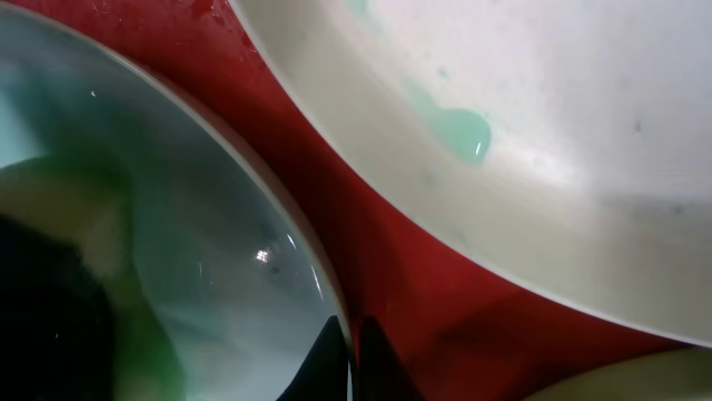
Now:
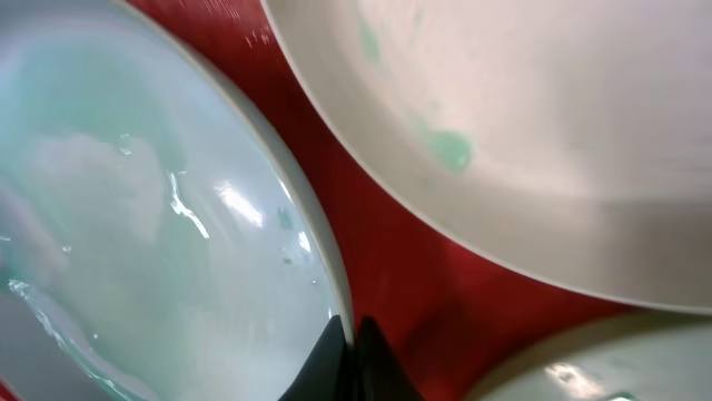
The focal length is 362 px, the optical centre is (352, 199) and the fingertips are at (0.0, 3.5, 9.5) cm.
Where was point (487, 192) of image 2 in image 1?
[512, 187]
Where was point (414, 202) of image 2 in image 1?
[413, 207]
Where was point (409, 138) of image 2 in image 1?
[414, 120]
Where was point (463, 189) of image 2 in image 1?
[481, 188]
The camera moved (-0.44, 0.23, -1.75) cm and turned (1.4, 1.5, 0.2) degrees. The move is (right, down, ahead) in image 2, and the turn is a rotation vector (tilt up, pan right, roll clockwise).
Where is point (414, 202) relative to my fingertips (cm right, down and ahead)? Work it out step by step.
Match in image 1: (413, 207)
Lens distortion: small
With the camera's turn undone = (413, 207) rotated by (-1.4, -1.5, -0.2) degrees = (403, 216)
Disparity in y = 216 - 202 = 14 px
Pixels from centre = 216 - 199 = 17 px
Depth = (focal length × move down - pixels from centre × move ahead) / disparity = (362 × 0.23 - 17 × (-1.75)) / 14 = (83.26 - (-29.75)) / 14 = 113.01 / 14 = 8.1 cm
Right of the camera = (x - centre x) × depth / focal length = (414 - 352) × 8.1 / 362 = 1.4 cm
Down from the camera = (y - centre y) × depth / focal length = (202 - 199) × 8.1 / 362 = 0.1 cm
Offset = (right, down, depth) - fingertips = (1.4, 0.1, 8.1) - (0.0, 3.5, 9.5) = (1.4, -3.4, -1.4) cm
Between the fingers? no
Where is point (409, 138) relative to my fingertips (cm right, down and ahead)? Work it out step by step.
Match in image 1: (414, 120)
Lens distortion: small
With the camera's turn undone = (414, 120) rotated by (-1.4, -1.5, -0.2) degrees = (404, 129)
Disparity in y = 129 - 138 = -9 px, too small to triangulate
Estimated depth ≈ 9.1 cm
Right of the camera = (x - centre x) × depth / focal length = (409 - 352) × 9.1 / 362 = 1.4 cm
Down from the camera = (y - centre y) × depth / focal length = (138 - 199) × 9.1 / 362 = -1.5 cm
Offset = (right, down, depth) - fingertips = (1.4, -1.5, 9.1) - (0.0, 3.5, 9.5) = (1.4, -5.0, -0.4) cm
Between the fingers? no
